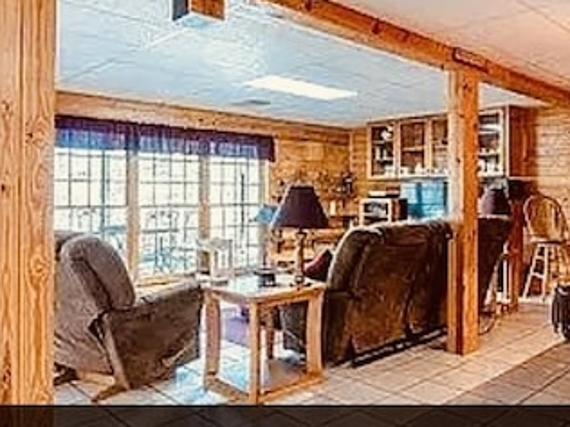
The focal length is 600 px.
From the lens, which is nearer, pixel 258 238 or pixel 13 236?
pixel 13 236

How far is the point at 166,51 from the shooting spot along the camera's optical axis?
4740mm

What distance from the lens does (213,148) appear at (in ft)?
25.1

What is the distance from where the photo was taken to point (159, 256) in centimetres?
752

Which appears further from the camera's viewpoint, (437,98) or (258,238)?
(258,238)

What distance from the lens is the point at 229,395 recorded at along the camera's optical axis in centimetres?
378

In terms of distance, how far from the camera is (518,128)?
6768mm

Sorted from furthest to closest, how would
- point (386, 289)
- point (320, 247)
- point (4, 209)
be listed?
point (320, 247)
point (386, 289)
point (4, 209)

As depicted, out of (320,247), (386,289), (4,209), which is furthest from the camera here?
(320,247)

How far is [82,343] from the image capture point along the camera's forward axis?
13.1 feet

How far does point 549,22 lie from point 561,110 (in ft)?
10.9

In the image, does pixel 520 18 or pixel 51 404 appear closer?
pixel 51 404

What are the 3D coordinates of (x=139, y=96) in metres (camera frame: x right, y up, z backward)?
(-1.55, 1.30, -6.87)

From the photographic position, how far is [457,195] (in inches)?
176

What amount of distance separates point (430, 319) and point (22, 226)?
3.49 meters

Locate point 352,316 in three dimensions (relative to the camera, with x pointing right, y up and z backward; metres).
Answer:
(0.49, -0.72, -4.26)

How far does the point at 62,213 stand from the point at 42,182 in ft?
15.5

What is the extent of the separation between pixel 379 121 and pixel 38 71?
21.2 ft

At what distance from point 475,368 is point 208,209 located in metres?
4.52

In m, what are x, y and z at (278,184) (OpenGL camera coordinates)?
(-0.06, 0.41, -8.39)

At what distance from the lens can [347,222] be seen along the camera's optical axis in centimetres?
897

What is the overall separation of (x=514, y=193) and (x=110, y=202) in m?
4.60

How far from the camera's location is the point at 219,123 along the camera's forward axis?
25.6 ft
